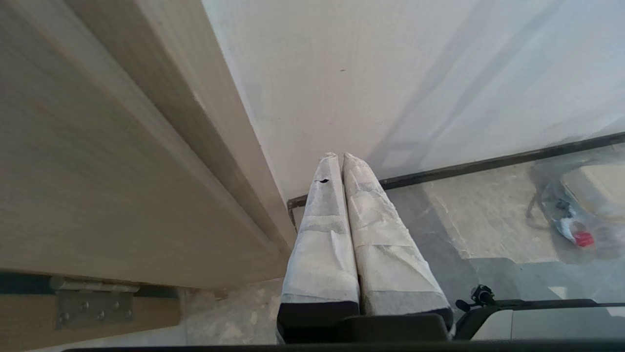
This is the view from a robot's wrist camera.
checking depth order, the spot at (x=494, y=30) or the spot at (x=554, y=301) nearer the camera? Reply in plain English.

The nearer one is the spot at (x=494, y=30).

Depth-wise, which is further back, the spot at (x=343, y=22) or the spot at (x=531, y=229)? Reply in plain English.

The spot at (x=531, y=229).

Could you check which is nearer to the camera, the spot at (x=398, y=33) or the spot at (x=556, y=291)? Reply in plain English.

The spot at (x=398, y=33) is the nearer one.

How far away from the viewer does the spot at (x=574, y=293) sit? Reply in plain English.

The spot at (x=574, y=293) sits about 67 cm away.

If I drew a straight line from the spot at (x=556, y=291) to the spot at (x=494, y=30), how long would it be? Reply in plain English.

Straight line: 61 cm.

